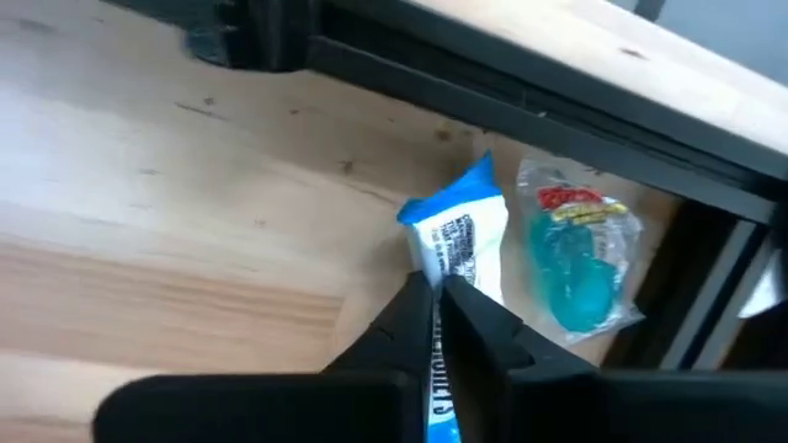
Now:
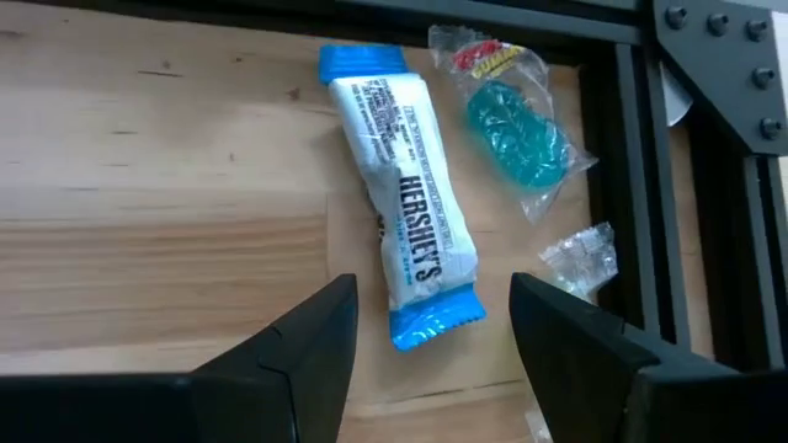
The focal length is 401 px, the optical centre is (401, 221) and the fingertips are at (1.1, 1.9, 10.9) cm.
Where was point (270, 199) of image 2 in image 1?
[290, 274]
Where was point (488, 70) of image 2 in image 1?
[573, 215]
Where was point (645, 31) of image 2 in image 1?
[784, 212]
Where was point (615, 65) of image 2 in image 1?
[723, 241]
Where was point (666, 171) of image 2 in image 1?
[709, 356]
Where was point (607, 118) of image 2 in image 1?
[679, 283]
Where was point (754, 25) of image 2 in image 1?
out of view
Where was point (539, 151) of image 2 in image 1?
[587, 296]
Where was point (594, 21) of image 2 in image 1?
[726, 186]
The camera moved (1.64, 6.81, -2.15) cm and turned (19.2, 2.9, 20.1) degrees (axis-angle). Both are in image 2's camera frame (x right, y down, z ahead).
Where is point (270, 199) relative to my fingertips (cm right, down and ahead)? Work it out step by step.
In image 1: (290, 274)
Lens distortion: small
Without the rotation = (290, 274) rotated by (-19.2, -2.9, -20.1) degrees = (307, 468)
Disparity in y = 468 − 199 = 269 px
Pixels from centre = 468 − 221 = 247 px
Depth = (focal length × move down − pixels from centre × move ahead) ÷ disparity = (401 × 6.81 − 247 × (-2.15)) ÷ 269 = (2730.81 − (-531.05)) ÷ 269 = 3261.86 ÷ 269 = 12.1 cm
Right of the camera = (x − centre x) × depth ÷ focal length = (270 − 401) × 12.1 ÷ 401 = -4.0 cm
Down from the camera = (y − centre y) × depth ÷ focal length = (199 − 221) × 12.1 ÷ 401 = -0.7 cm
From the fingertips = (right, down, depth) − fingertips = (-4.0, -0.7, 12.1) − (1.1, 1.9, 10.9) = (-5.1, -2.6, 1.2) cm
Would closing now pinch that exact spot? no
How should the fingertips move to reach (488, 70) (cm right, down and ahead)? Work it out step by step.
In image 1: (573, 215)
Lens distortion: small
Without the rotation = (573, 215) rotated by (-19.2, -2.9, -20.1) degrees = (565, 292)
Disparity in y = 292 − 70 = 222 px
Pixels from centre = 292 − 221 = 71 px
Depth = (focal length × move down − pixels from centre × move ahead) ÷ disparity = (401 × 6.81 − 71 × (-2.15)) ÷ 222 = (2730.81 − (-152.65)) ÷ 222 = 2883.46 ÷ 222 = 13.0 cm
Right of the camera = (x − centre x) × depth ÷ focal length = (488 − 401) × 13.0 ÷ 401 = 2.8 cm
Down from the camera = (y − centre y) × depth ÷ focal length = (70 − 221) × 13.0 ÷ 401 = -4.9 cm
From the fingertips = (right, down, depth) − fingertips = (2.8, -4.9, 13.0) − (1.1, 1.9, 10.9) = (1.7, -6.8, 2.1) cm
Would closing now pinch that exact spot? no
